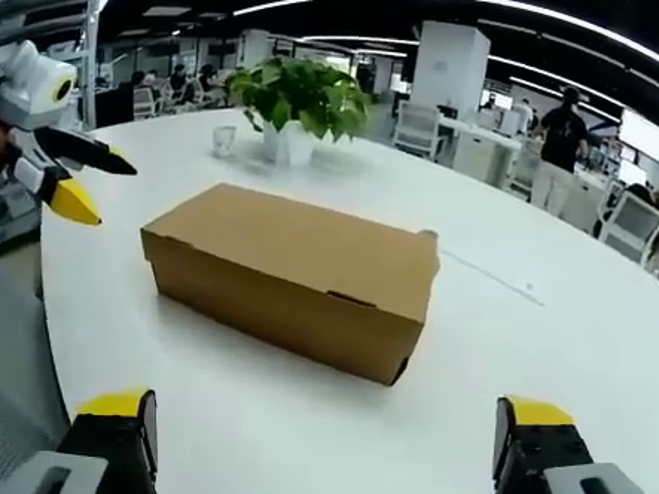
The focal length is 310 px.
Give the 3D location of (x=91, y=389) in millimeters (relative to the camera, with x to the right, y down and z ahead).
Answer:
(-221, 132, 209)

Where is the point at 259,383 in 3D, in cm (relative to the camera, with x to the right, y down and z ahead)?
(-6.3, 12.4, 26.3)

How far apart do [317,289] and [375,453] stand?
0.146m

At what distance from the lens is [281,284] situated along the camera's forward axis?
25.8 cm

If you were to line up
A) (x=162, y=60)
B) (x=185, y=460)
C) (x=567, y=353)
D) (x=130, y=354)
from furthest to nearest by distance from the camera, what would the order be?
(x=162, y=60), (x=567, y=353), (x=130, y=354), (x=185, y=460)

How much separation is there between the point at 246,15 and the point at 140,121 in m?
5.901

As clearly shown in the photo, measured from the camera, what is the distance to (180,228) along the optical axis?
0.302m

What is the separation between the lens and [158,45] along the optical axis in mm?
4778

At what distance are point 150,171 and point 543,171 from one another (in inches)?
111.22

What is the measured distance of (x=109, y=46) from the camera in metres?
4.135

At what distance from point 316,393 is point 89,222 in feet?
0.801

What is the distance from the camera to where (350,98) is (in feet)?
2.409

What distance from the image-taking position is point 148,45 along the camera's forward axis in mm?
4648

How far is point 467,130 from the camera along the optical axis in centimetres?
288.0

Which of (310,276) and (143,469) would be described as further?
(310,276)

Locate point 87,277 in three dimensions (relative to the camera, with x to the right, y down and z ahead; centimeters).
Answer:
(-33.1, 4.1, 33.6)

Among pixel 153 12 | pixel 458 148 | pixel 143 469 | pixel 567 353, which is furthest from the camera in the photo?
pixel 153 12

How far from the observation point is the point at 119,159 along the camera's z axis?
11.62 inches

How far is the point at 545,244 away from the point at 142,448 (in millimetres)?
805

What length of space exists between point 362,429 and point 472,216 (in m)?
0.604

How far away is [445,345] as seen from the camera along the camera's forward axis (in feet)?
1.089

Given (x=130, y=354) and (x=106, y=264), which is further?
(x=106, y=264)

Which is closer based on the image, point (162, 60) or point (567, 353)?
point (567, 353)
